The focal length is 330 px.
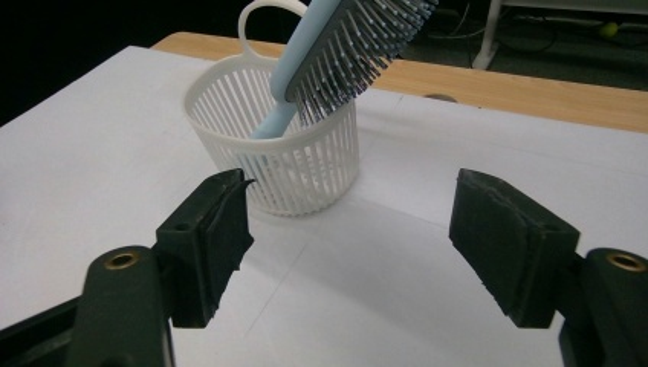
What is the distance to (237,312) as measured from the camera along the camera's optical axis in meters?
0.23

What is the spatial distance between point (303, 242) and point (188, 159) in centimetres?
17.3

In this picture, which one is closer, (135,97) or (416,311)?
(416,311)

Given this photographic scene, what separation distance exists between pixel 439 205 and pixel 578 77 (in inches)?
63.82

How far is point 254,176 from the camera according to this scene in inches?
9.42

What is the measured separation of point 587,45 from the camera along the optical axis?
61.94 inches

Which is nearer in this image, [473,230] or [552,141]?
[473,230]

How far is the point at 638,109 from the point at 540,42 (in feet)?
5.48

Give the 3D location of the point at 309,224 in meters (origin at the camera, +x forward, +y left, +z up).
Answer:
(0.273, 0.011, -0.033)

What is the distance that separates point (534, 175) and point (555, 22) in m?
2.00

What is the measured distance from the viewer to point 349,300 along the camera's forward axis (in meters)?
0.23

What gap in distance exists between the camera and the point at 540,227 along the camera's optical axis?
6.8 centimetres

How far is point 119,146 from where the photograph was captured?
0.39 m

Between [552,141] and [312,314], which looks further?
[552,141]

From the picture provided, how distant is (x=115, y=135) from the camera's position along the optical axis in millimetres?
409

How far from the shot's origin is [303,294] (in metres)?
0.23

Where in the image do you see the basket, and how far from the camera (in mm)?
(283, 165), 223 mm

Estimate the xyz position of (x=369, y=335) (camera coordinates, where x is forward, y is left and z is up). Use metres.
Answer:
(0.209, -0.029, -0.096)
